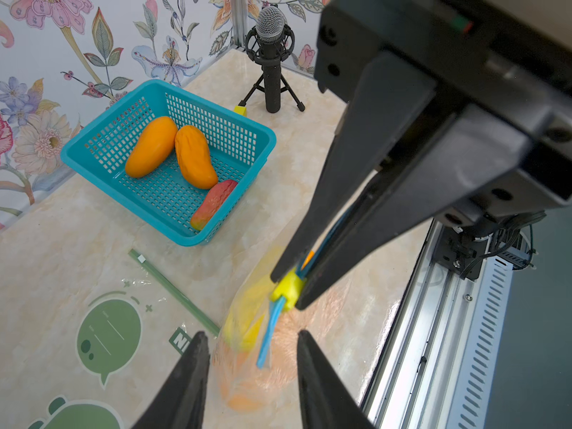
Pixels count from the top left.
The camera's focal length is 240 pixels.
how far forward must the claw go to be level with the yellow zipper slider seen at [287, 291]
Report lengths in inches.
0.5 in
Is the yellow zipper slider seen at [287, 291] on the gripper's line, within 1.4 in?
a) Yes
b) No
a
